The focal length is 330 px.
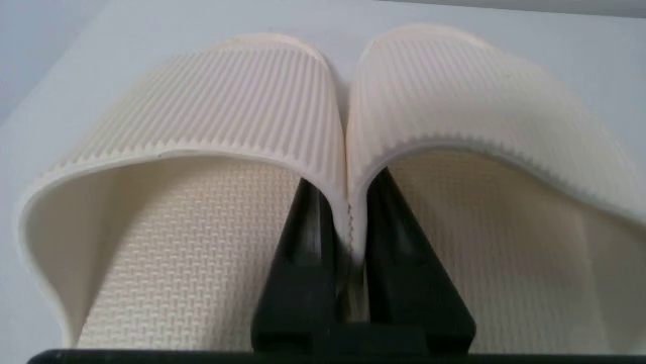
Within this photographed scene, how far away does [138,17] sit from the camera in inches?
9.08
